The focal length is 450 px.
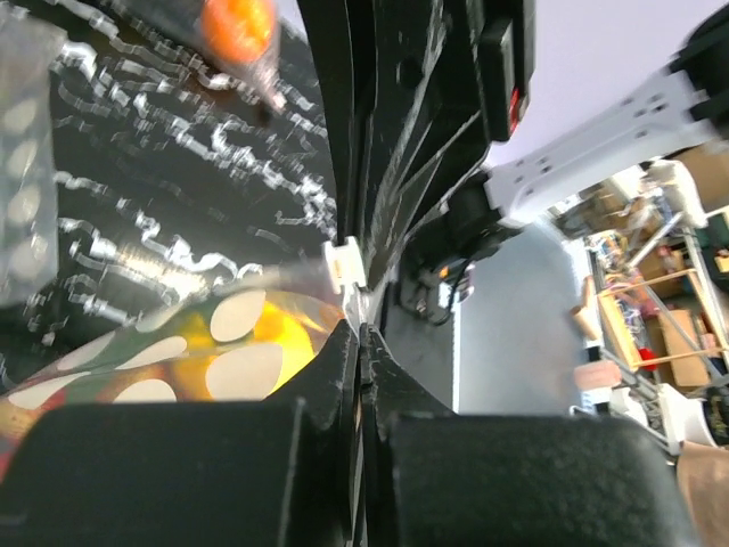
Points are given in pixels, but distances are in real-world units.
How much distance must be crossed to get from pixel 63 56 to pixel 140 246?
0.185 metres

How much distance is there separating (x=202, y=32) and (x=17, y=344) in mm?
348

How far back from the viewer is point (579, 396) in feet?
2.543

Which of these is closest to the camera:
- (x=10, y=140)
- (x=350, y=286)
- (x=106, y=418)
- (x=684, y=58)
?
(x=106, y=418)

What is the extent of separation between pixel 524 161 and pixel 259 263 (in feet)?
0.991

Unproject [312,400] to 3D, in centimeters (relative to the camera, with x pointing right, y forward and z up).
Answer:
(-1.0, 8.2, -2.3)

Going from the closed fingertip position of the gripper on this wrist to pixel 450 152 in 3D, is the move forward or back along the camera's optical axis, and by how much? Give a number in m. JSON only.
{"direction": "forward", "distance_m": 0.035}

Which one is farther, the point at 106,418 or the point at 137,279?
the point at 137,279

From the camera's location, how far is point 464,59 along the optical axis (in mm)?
145

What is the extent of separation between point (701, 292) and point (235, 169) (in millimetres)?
3834

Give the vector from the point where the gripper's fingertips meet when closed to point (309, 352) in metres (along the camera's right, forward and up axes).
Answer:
(-0.019, 0.016, -0.009)

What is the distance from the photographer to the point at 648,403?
3.036 ft

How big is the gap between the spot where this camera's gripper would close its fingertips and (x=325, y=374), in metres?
0.054

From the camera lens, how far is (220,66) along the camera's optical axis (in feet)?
1.632

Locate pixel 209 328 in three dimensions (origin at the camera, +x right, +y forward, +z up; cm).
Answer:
(-6.7, 18.8, -2.2)

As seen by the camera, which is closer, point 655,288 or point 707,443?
point 707,443

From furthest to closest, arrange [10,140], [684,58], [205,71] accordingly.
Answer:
[205,71], [684,58], [10,140]

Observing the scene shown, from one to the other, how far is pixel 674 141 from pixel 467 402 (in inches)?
14.37

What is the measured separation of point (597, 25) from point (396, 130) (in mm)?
646

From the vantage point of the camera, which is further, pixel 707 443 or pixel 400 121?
pixel 707 443

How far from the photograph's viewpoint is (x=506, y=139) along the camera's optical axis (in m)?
0.178

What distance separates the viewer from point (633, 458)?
0.031m

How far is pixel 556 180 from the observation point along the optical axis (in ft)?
1.458

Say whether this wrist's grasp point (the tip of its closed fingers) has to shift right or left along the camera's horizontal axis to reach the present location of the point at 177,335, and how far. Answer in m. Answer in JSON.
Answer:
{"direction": "left", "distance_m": 0.079}

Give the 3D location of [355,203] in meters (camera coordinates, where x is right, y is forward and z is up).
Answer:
(-0.004, 0.158, 0.026)

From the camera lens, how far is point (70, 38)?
395mm

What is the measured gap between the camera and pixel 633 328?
3.366 meters
